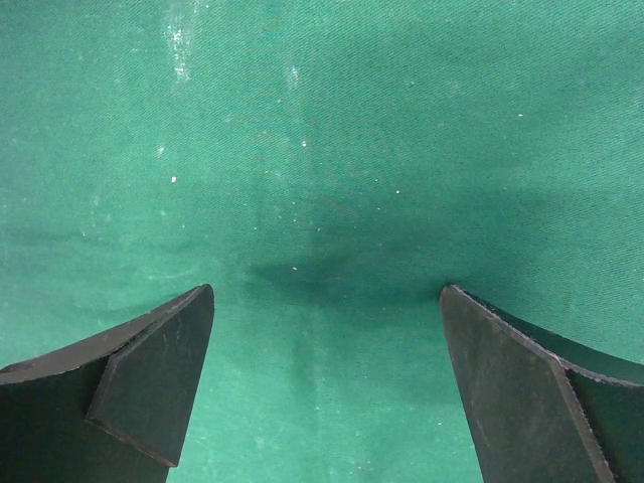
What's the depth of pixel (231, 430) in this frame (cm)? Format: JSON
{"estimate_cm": 21.1}

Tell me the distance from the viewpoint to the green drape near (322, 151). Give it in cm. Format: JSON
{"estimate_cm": 14.0}

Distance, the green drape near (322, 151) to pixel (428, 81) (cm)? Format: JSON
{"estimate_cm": 4.2}

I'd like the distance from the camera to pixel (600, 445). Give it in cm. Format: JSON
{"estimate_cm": 6.3}

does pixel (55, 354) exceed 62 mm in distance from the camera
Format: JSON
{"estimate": true}

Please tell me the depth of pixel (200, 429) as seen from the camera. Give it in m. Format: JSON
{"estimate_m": 0.218}

